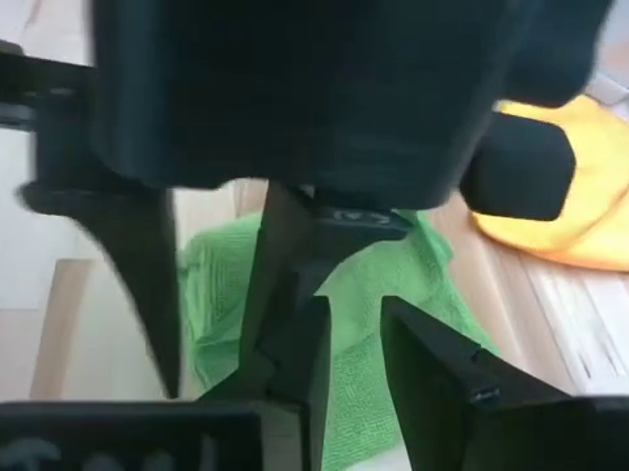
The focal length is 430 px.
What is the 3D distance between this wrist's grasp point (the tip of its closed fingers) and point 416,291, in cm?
11.4

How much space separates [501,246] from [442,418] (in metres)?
0.264

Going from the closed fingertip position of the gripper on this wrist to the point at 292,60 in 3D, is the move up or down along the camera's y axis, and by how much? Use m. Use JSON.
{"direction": "up", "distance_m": 0.040}

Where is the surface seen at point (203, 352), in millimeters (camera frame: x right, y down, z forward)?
(-52, 55, 200)

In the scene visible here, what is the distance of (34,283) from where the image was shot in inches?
7.61

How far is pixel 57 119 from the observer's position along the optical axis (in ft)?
0.278

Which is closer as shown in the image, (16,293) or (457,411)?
(457,411)

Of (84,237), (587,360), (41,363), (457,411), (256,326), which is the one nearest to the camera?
(457,411)

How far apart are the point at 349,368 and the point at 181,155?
17.6 cm

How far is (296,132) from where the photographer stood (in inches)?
2.37

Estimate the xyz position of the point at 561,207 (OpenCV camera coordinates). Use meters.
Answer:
(0.070, -0.008, 0.120)

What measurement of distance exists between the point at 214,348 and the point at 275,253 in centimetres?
9.6

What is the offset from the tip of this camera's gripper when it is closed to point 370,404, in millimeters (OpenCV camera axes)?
(18, 66, 104)

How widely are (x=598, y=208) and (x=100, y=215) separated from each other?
0.408 meters

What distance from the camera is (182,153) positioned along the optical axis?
0.062 metres

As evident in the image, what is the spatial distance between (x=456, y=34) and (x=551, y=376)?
0.275 meters

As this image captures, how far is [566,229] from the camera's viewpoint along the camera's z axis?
0.338 m

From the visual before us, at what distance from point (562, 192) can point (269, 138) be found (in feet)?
0.313

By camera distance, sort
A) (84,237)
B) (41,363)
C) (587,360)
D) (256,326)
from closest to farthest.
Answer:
(256,326) → (41,363) → (84,237) → (587,360)

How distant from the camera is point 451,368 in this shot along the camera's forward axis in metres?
0.070

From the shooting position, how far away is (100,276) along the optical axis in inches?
8.08

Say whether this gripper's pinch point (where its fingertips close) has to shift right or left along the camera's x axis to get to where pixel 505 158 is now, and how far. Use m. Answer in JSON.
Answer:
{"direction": "right", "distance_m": 0.040}

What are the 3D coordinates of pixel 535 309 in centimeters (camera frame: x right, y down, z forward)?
(15.1, 5.0, 28.9)

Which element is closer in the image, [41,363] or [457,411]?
[457,411]

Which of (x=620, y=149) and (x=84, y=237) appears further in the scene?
(x=620, y=149)

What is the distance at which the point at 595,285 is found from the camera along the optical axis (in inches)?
12.73

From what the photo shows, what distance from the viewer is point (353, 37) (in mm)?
50
